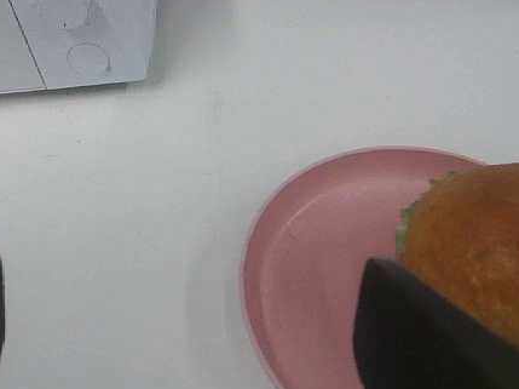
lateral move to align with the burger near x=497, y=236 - 13.3 centimeters to the right
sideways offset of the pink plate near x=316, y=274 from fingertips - 8.8 centimeters to the right
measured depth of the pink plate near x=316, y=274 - 38.3 centimeters
